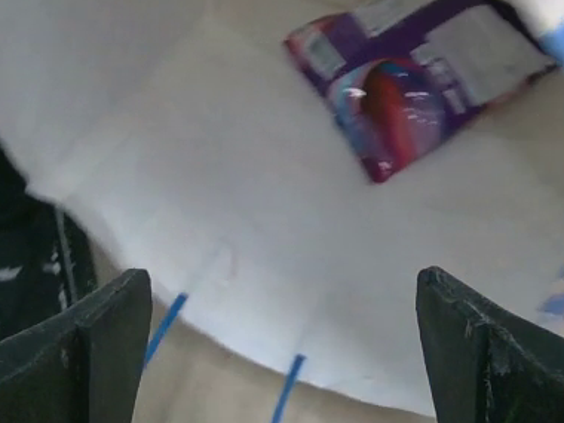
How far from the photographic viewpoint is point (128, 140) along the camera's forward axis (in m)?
0.41

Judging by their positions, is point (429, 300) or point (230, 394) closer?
point (429, 300)

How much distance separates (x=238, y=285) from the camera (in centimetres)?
34.6

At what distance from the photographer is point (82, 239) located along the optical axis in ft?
1.24

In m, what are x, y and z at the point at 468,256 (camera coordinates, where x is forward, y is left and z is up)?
(0.346, -0.111, -0.026)

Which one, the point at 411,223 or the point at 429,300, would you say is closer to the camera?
the point at 429,300

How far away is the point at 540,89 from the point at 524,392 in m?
0.36

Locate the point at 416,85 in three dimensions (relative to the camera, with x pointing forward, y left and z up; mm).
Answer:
(372, -86, 81)

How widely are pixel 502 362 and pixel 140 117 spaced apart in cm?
36.8

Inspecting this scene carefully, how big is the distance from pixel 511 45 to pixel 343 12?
0.12 metres

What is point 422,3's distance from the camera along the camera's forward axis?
389 millimetres

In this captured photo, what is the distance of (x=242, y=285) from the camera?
34.6cm

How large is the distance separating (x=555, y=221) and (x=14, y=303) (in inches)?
13.21

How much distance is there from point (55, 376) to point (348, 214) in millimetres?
289

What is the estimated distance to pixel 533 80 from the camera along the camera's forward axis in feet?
1.27

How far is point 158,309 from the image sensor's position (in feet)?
1.14

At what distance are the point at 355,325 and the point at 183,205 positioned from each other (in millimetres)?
134

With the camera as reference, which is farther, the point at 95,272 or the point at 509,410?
the point at 95,272

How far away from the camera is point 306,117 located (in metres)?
0.40

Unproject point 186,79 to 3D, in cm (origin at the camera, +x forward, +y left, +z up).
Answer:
(43.2, 7.1, 9.7)

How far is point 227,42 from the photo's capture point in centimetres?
44.3

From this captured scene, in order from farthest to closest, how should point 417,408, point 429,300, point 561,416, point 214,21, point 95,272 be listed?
point 214,21
point 95,272
point 417,408
point 429,300
point 561,416

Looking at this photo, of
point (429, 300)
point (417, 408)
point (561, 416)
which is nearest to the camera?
point (561, 416)
